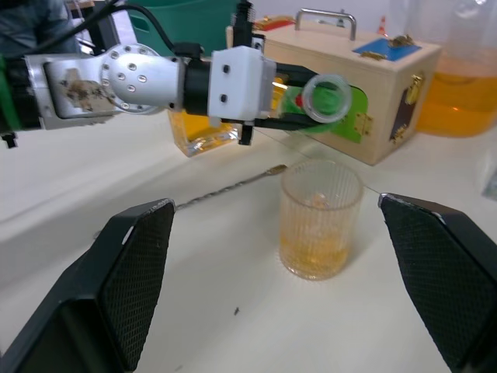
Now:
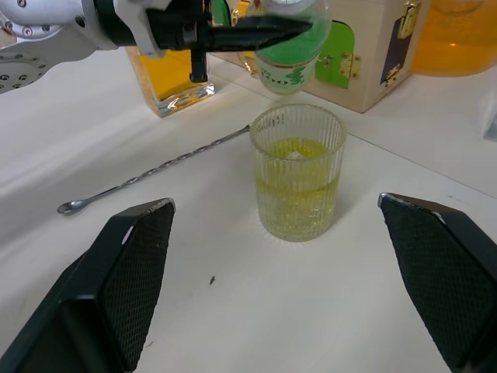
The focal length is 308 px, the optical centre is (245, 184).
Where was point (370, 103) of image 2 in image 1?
[379, 157]
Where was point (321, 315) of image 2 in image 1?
[336, 350]
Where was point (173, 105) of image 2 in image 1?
[199, 146]
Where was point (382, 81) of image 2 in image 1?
[390, 139]
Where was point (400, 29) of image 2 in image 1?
[407, 96]
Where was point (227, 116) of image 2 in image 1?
[249, 160]
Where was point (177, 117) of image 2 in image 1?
[203, 158]
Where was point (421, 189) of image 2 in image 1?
hidden
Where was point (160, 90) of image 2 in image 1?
[189, 131]
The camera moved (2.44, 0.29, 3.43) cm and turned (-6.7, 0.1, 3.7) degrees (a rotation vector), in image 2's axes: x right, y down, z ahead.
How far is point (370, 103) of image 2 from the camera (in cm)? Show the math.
Same point in image 1: (379, 157)
Lens distortion: small
Without the rotation = (379, 157) rotated by (6.7, -0.1, -3.7) degrees = (378, 111)
Shift in x = 378 − 370 = 8 px, too small to triangulate
Estimated depth ≈ 37.9 cm
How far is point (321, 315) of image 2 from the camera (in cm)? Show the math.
Same point in image 1: (336, 350)
Lens distortion: small
Without the rotation = (336, 350) rotated by (6.7, -0.1, -3.7) degrees = (340, 300)
Shift in x = 340 − 321 = 19 px
Pixels from centre = 340 − 245 = 95 px
Depth = (focal length × move right − pixels from centre × move ahead) ÷ shift = (308 × 2.44 − 95 × 3.43) ÷ 19 = (751.52 − 325.85) ÷ 19 = 425.67 ÷ 19 = 22.4 cm
